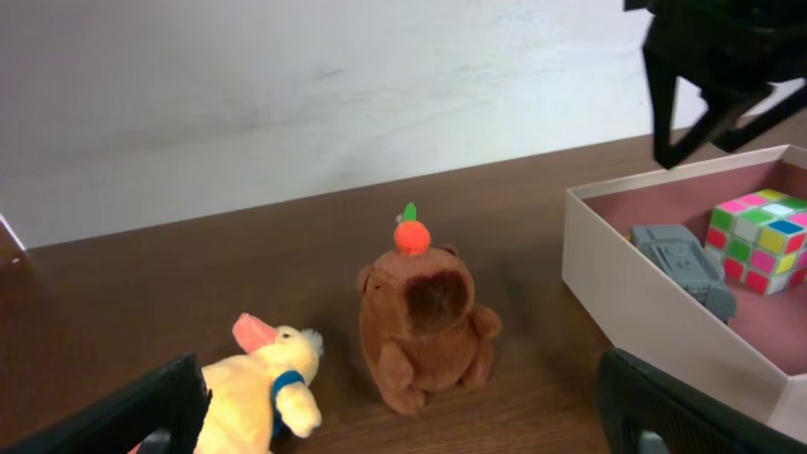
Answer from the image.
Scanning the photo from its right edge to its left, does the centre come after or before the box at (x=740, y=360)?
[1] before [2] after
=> [2]
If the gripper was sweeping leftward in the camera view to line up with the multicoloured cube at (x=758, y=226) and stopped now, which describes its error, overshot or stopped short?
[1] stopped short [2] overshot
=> [2]
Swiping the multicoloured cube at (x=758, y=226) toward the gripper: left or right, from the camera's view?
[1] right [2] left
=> [2]
